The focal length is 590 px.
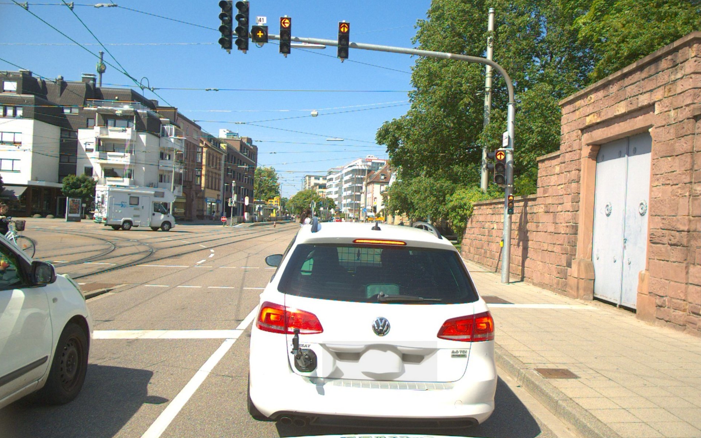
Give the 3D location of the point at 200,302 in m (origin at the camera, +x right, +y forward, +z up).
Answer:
(-2.54, 10.07, -1.35)

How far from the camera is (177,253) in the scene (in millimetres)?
21819

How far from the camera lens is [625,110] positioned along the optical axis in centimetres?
993

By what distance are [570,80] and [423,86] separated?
582 centimetres

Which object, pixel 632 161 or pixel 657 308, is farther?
pixel 632 161

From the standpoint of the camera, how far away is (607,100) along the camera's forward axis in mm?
10641

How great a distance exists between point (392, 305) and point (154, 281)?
10403 millimetres

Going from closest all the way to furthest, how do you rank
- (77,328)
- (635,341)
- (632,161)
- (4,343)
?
(4,343), (77,328), (635,341), (632,161)

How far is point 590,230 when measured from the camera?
1154 centimetres

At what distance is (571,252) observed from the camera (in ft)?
39.6

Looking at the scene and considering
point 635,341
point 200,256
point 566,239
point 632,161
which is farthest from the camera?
point 200,256

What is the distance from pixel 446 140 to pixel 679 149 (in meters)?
18.8

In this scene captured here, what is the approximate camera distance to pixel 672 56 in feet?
28.0

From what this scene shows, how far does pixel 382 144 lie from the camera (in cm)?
2792

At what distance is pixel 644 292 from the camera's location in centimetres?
908

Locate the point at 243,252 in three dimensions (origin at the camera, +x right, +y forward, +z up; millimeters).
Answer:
(-4284, 23624, -1279)

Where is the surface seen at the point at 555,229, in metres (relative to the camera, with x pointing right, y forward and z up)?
(4.55, 13.11, -0.23)

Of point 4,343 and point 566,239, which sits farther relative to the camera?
point 566,239

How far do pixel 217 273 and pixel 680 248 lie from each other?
408 inches

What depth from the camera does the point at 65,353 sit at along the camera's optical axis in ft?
15.2

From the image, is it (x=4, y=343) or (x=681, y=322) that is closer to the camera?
(x=4, y=343)

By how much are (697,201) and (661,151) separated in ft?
3.82

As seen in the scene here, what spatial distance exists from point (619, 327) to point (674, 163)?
2.37 m
